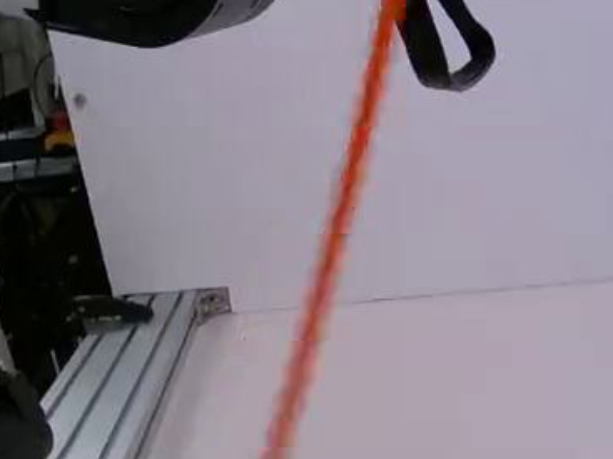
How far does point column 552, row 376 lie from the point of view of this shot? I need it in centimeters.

about 63.5 cm

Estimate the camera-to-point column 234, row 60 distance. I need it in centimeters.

about 72.9 cm

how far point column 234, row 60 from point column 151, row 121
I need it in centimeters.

about 11.8 cm

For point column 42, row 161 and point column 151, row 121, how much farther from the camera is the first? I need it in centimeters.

about 79.8 cm

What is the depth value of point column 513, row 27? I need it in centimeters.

about 71.6 cm

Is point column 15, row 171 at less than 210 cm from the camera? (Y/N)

Y

